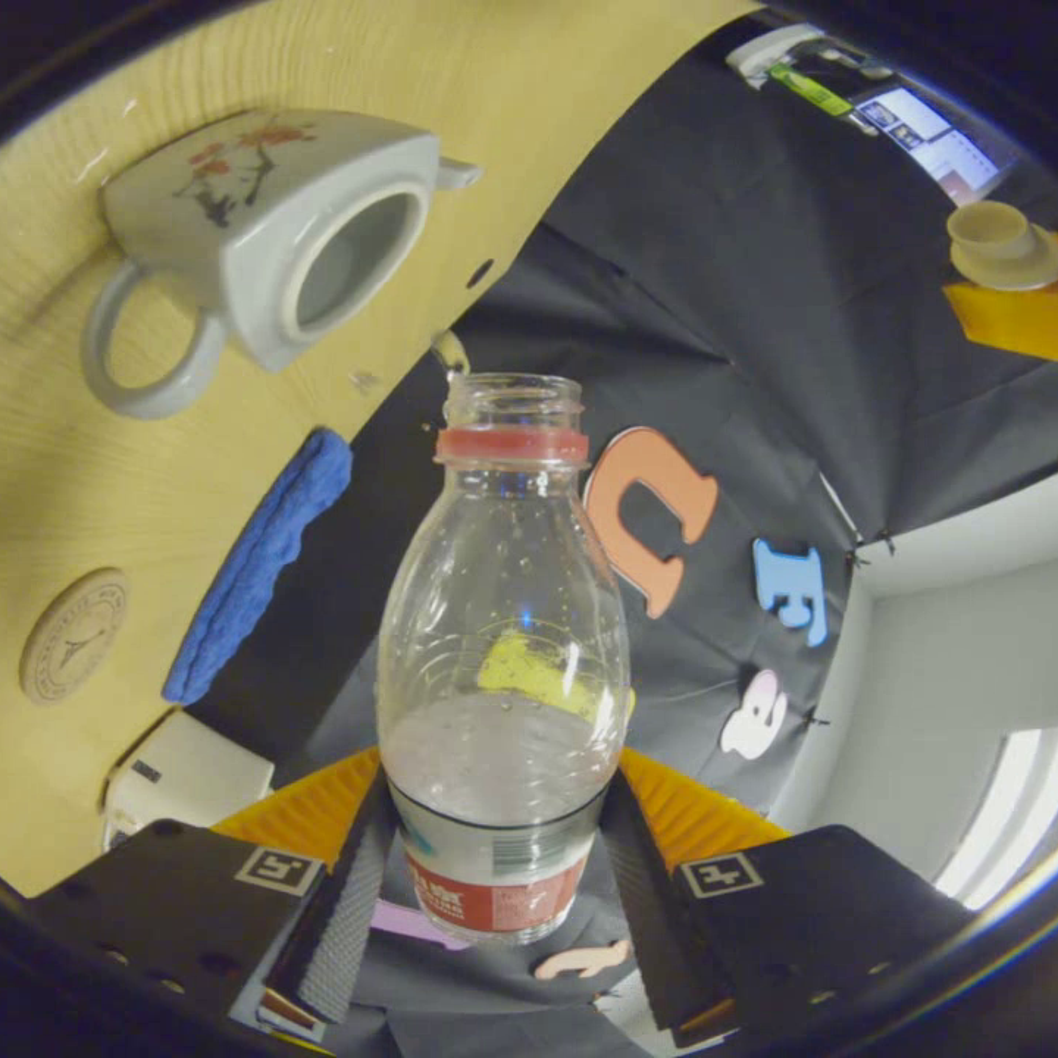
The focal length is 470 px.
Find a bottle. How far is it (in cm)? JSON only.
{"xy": [504, 707], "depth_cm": 9.3}
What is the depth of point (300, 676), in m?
0.55
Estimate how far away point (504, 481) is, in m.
0.10
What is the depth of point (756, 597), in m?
0.96
